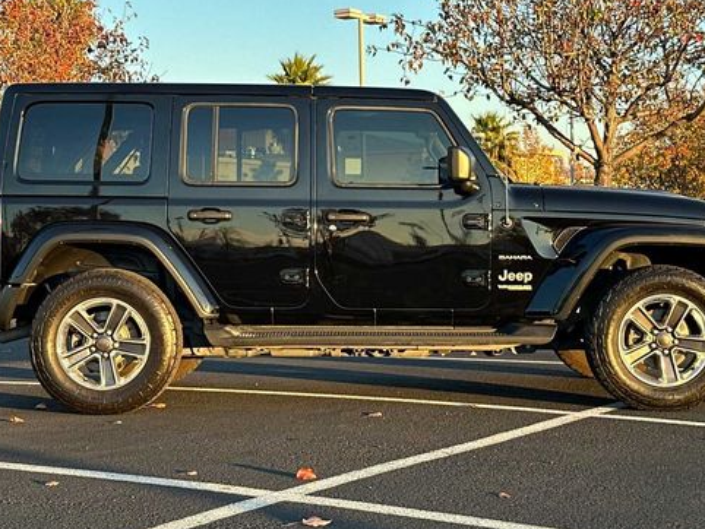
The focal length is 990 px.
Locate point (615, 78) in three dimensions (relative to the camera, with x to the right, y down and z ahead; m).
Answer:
(3.65, -2.59, 13.64)

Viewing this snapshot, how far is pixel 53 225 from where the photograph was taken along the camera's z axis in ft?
21.2

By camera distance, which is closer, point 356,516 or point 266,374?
point 356,516

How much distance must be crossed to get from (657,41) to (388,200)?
849 cm

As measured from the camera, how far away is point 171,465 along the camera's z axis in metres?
5.13

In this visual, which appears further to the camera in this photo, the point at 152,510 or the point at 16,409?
the point at 16,409

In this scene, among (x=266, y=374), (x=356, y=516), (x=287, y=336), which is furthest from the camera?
(x=266, y=374)

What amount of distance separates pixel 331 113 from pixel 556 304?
6.47ft

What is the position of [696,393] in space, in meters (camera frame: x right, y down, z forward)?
(2.24, 0.84, 6.43)

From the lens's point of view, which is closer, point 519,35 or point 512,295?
point 512,295

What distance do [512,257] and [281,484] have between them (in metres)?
2.54

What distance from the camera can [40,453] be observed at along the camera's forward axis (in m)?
5.44

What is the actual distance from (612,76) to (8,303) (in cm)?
972

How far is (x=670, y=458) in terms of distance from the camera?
523cm

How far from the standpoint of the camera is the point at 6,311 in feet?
21.2

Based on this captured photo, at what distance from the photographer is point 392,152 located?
6638mm

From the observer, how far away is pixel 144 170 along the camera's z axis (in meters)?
6.56

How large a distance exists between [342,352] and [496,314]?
3.47 feet

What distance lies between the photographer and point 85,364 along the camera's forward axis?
258 inches

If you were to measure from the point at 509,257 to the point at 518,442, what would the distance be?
4.61ft

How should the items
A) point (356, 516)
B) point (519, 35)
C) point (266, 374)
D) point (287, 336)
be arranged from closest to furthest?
point (356, 516), point (287, 336), point (266, 374), point (519, 35)

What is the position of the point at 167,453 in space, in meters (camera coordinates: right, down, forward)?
(-1.00, 1.03, 5.40)

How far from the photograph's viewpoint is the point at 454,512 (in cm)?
422
